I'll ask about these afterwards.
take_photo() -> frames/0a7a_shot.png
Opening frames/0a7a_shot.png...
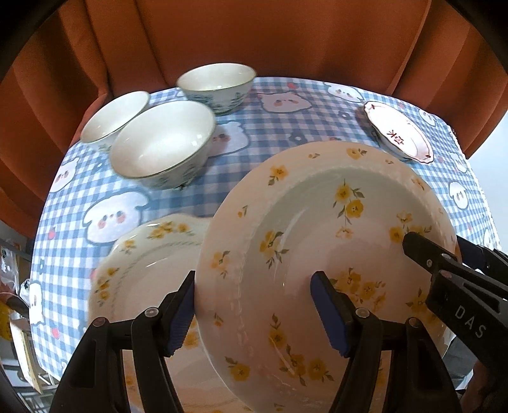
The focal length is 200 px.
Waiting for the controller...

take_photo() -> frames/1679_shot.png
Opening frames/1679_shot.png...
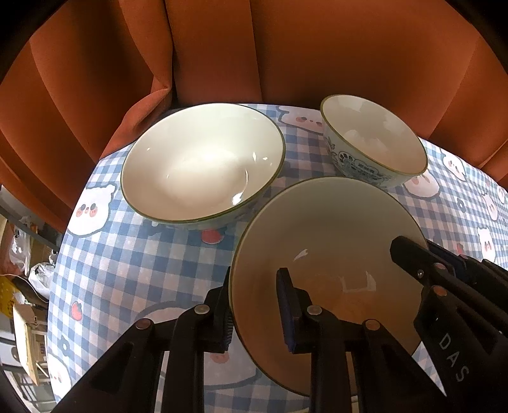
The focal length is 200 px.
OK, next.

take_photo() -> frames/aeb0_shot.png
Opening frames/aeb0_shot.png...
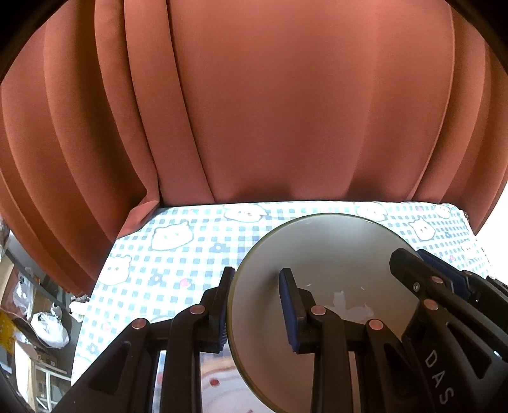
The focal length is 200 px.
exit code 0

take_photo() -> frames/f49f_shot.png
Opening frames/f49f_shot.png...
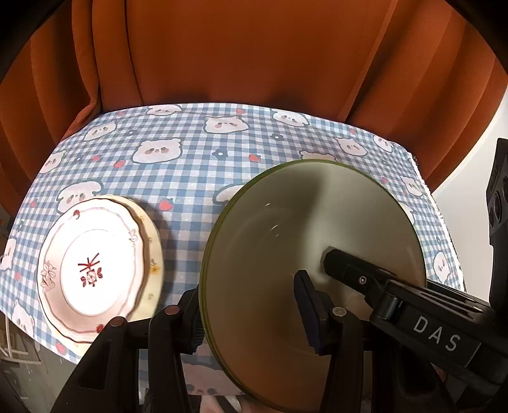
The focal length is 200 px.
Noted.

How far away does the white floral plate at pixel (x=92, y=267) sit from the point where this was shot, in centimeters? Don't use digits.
seventeen centimetres

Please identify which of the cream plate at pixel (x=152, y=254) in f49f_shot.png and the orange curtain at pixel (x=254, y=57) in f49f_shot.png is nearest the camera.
the cream plate

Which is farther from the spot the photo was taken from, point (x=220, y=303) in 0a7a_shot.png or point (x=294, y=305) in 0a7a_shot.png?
point (x=294, y=305) in 0a7a_shot.png

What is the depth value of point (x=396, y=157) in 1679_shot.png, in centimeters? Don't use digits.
seventeen centimetres

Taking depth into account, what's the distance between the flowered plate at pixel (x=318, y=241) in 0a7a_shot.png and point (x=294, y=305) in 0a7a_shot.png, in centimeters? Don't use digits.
five centimetres

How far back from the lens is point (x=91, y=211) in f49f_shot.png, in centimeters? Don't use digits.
eighteen centimetres

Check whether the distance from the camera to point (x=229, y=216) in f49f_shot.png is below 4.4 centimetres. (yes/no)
no

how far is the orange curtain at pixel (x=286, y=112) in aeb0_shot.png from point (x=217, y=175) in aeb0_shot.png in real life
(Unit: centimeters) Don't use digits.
twenty centimetres

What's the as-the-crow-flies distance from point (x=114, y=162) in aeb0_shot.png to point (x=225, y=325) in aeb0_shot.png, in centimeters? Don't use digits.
fifty centimetres

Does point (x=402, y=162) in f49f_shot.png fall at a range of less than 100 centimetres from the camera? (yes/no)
yes

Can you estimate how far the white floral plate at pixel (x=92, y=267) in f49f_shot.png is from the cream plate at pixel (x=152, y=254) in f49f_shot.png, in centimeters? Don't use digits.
nine centimetres

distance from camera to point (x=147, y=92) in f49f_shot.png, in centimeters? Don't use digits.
thirty-eight centimetres

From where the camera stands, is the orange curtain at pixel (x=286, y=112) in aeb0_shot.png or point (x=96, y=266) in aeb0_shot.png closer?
the orange curtain at pixel (x=286, y=112) in aeb0_shot.png

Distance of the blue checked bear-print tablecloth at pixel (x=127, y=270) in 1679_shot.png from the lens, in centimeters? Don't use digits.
sixteen centimetres

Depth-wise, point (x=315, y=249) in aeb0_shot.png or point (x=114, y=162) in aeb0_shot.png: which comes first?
point (x=315, y=249) in aeb0_shot.png

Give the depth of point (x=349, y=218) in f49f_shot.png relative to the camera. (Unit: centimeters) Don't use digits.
twelve centimetres

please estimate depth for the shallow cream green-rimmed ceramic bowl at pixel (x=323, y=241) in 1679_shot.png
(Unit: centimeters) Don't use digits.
thirteen centimetres

